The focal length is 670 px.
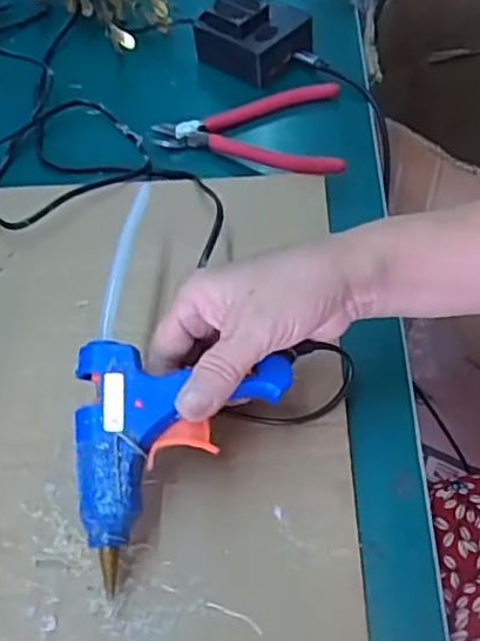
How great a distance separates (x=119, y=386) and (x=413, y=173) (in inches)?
14.15

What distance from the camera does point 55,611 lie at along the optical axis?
33.3 cm

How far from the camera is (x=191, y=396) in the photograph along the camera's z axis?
32.5 centimetres

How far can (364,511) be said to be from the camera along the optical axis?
1.147 feet

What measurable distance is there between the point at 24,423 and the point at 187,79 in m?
0.365

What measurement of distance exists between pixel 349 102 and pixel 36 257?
0.286m

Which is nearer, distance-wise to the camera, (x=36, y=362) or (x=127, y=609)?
(x=127, y=609)

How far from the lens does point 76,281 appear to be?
472 mm

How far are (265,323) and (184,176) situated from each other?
24.0 centimetres

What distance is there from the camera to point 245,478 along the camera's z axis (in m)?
0.369

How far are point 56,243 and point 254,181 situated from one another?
0.150 metres

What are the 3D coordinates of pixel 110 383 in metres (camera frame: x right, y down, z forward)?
(-0.064, 0.032, 0.342)

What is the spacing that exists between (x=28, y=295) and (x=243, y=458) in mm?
195

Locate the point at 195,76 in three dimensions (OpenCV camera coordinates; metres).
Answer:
(-0.038, -0.216, 0.644)

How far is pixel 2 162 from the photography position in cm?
58.2

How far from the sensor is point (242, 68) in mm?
615

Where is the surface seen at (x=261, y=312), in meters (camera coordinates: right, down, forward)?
(0.011, -0.003, 0.328)

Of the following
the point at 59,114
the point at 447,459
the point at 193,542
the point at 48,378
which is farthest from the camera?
the point at 447,459

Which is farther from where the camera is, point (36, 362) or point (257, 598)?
point (36, 362)

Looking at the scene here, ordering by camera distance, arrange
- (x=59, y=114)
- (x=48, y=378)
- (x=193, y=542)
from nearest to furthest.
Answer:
(x=193, y=542) < (x=48, y=378) < (x=59, y=114)

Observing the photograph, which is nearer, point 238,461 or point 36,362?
point 238,461

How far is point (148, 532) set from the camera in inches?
14.04

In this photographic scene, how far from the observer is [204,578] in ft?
1.097
